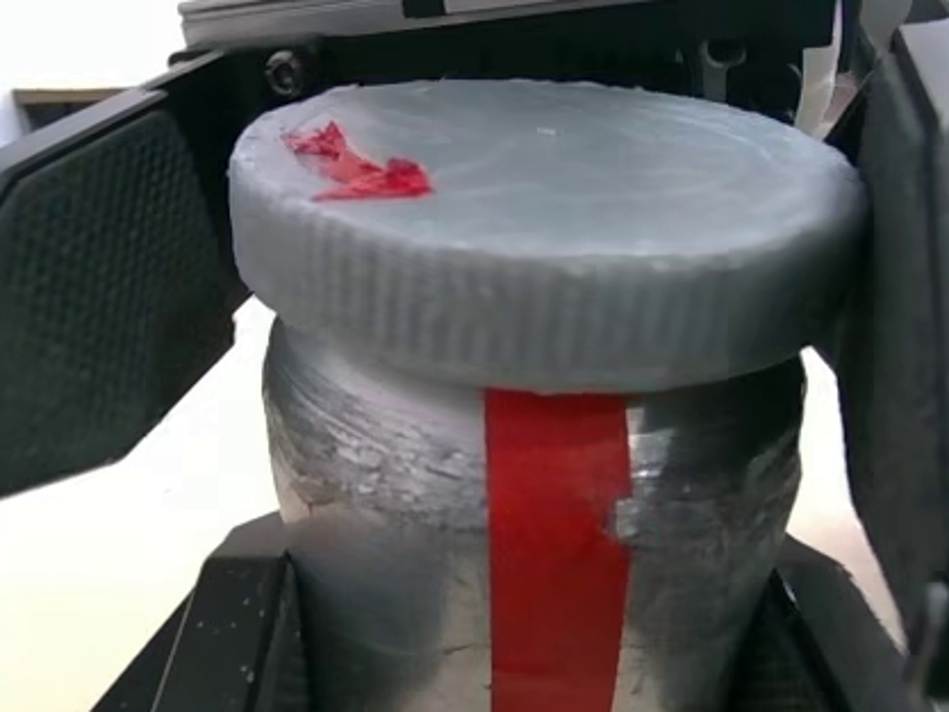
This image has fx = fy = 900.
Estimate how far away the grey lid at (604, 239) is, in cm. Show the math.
Real size ≈ 4.4 cm
Endpoints: (232, 219), (857, 254)
Size in pixels = sqrt((857 - 232)^2 + (254 - 219)^2) = 626 px
Depth = focal length * real size / size in pixels = 900 * 4.4 / 626 = 6.3 cm
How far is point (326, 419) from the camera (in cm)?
6.6
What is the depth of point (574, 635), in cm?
6.5
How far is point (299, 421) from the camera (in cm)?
6.8
